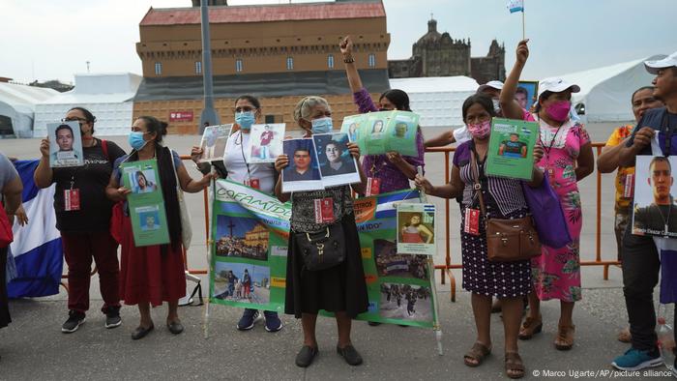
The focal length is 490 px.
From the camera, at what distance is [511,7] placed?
3.78 metres

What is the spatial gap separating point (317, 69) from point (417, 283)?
54823 mm

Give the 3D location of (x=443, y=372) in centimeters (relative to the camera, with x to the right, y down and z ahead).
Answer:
(71, 124, 336)

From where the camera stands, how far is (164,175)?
162 inches

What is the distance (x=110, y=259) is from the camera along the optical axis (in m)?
4.35

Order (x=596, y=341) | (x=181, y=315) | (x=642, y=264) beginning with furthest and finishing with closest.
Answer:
(x=181, y=315) → (x=596, y=341) → (x=642, y=264)

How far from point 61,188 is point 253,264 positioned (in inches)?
69.6

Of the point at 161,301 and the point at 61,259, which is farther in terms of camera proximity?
the point at 61,259

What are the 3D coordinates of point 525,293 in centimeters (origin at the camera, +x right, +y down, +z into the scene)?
(126, 69, 331)

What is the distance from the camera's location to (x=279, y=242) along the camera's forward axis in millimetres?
4008

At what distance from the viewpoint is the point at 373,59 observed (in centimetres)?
5609

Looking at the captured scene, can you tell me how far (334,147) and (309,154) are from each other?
0.58ft

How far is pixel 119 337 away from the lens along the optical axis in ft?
13.5

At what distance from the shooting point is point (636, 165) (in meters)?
3.04

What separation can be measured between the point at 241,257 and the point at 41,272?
7.56 ft

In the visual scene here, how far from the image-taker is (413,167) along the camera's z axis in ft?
12.3

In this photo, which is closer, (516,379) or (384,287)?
(516,379)

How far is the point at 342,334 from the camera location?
363cm

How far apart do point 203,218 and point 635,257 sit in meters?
7.10

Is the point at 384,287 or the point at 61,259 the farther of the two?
the point at 61,259

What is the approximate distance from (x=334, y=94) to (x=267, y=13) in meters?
15.0

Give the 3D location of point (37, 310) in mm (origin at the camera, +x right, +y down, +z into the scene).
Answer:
(-2897, 1158, 4746)

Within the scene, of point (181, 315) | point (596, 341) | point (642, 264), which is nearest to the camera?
point (642, 264)
